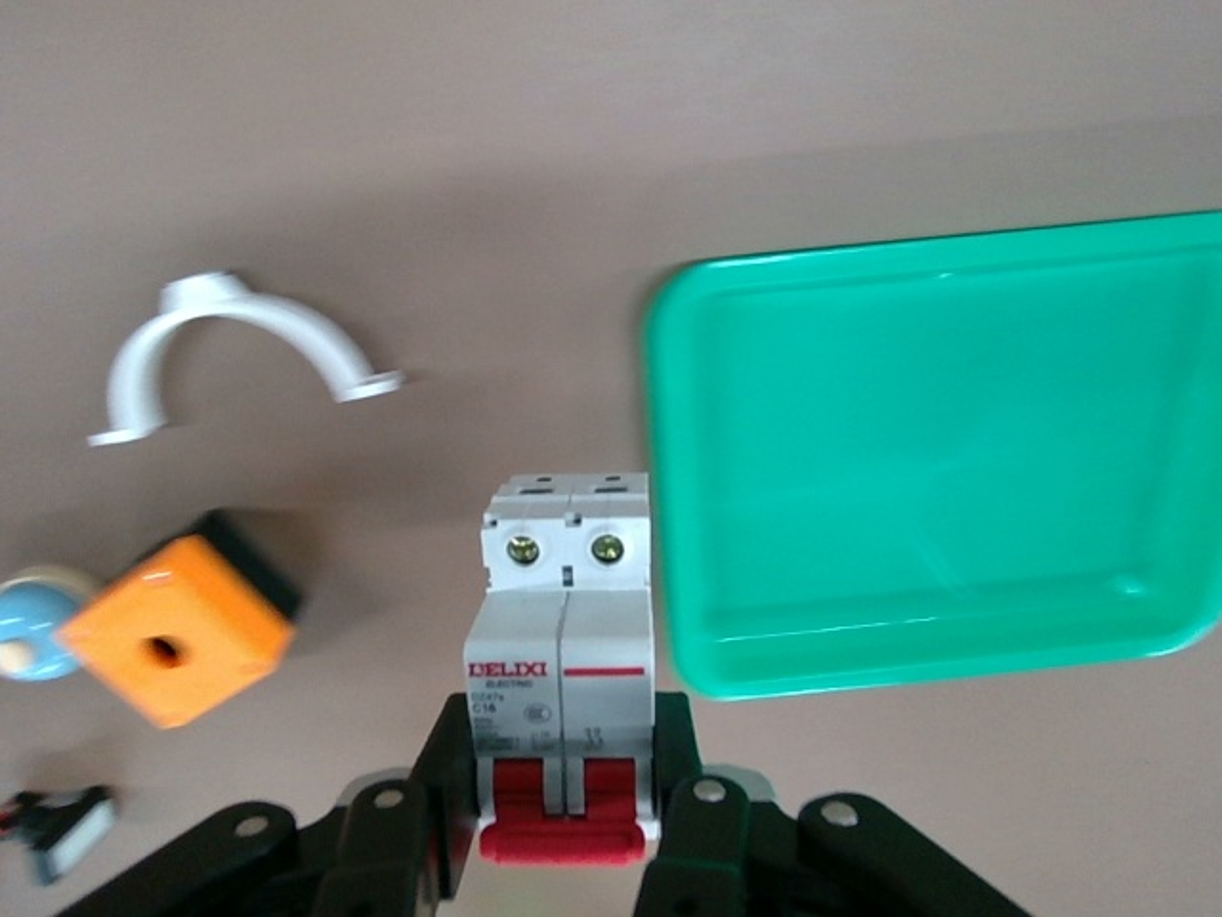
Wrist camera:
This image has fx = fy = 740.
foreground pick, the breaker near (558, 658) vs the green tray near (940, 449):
breaker
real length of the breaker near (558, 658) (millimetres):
85
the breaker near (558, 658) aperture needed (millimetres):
35
